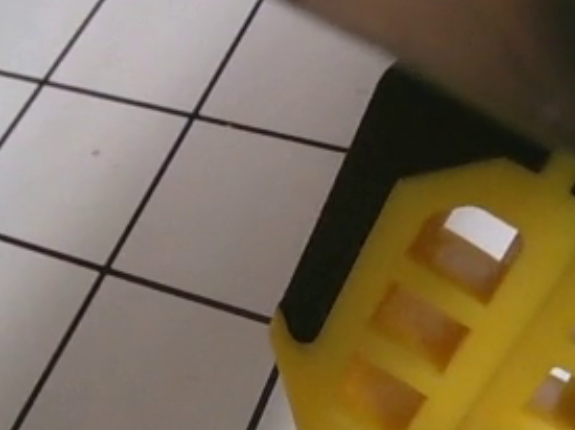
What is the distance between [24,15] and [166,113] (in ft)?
0.452

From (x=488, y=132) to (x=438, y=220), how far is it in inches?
0.58

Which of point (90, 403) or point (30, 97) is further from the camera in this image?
point (30, 97)

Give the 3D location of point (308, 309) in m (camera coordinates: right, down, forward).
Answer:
(0.003, 0.011, 0.100)

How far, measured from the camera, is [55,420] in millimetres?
362

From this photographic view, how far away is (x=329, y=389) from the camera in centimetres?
10.3

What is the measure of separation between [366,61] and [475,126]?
37.4 cm

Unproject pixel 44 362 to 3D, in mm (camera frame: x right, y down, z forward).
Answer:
(-111, 67, 379)

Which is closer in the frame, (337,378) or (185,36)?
(337,378)

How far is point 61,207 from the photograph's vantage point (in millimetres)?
427

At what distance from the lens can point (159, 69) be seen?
1.545 feet

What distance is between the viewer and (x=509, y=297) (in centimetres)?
8.9

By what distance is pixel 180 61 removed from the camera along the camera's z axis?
0.473 m

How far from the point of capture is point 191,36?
1.583 feet

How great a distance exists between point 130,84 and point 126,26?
0.049 m

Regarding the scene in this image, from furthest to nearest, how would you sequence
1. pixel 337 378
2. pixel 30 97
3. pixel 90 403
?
pixel 30 97
pixel 90 403
pixel 337 378

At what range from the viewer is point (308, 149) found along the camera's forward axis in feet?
1.386

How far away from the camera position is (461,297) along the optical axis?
3.59 inches

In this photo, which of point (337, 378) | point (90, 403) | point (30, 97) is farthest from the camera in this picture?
point (30, 97)

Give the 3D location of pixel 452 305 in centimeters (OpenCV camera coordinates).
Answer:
(1.8, 1.0, 9.2)

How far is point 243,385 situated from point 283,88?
0.169m

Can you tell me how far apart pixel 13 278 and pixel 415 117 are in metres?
0.356
